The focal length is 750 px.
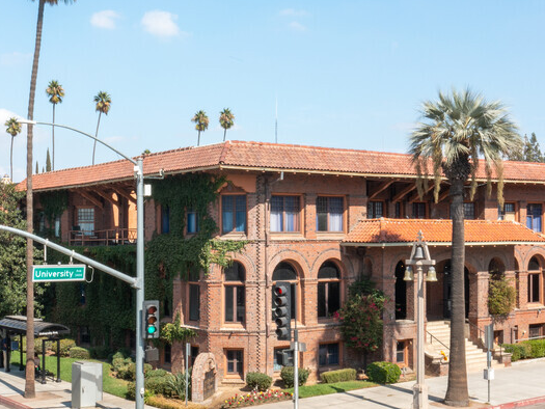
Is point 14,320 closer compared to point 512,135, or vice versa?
point 512,135

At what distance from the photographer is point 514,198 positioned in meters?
42.4

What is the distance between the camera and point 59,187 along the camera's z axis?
1640 inches

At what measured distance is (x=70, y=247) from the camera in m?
42.2

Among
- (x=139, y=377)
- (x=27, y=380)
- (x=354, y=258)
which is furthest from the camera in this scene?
(x=354, y=258)

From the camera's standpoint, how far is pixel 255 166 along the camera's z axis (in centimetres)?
3134

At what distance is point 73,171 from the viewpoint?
140 ft

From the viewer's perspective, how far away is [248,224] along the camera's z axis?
3239 centimetres

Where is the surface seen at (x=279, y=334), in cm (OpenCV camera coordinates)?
(22, 404, 2334)

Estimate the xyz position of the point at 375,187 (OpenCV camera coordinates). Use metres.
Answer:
(5.01, -0.84, 36.77)

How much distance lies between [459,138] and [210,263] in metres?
11.6

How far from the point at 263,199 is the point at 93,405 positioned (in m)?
11.0

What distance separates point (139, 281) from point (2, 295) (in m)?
17.5

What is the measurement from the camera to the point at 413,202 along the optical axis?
3965cm

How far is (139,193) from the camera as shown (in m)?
25.7

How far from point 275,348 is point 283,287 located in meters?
10.2

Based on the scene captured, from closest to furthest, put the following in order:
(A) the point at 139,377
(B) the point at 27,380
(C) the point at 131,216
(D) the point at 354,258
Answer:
(A) the point at 139,377
(B) the point at 27,380
(D) the point at 354,258
(C) the point at 131,216

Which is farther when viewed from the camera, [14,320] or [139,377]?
[14,320]

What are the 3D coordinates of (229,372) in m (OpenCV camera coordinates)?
(-1.87, 7.31, 32.83)

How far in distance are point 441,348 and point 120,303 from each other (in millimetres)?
16315

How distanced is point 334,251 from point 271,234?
3.53 meters

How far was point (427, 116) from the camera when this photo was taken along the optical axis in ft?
97.2
